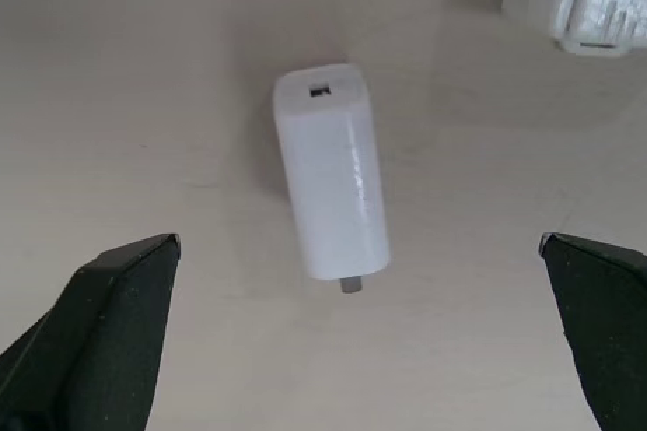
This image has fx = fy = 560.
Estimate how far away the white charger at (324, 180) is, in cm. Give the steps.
Physical size: about 2.3 cm
Opposite edges: (289, 188), (379, 170)
Size in the image = sqrt((379 - 289)^2 + (188 - 170)^2) = 92 px
Depth = focal length * physical size / size in the image = 560 * 2.3 / 92 = 14.0 cm
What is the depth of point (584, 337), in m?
0.090
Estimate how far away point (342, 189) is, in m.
0.140
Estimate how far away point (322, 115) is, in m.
0.133
